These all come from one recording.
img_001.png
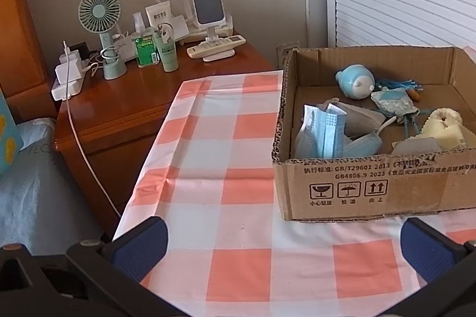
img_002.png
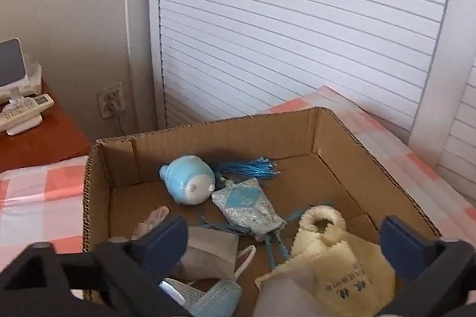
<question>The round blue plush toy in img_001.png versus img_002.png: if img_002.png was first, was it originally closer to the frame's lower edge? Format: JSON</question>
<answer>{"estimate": "yes"}</answer>
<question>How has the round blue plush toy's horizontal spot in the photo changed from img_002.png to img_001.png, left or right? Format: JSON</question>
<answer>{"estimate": "right"}</answer>
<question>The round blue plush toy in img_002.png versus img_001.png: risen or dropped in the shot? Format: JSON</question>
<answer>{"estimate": "dropped"}</answer>
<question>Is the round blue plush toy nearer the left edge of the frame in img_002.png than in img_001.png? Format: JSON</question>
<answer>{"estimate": "yes"}</answer>
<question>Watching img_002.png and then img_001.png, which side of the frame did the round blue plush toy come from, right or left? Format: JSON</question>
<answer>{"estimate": "left"}</answer>
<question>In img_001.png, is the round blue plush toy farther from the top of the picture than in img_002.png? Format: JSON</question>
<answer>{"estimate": "no"}</answer>
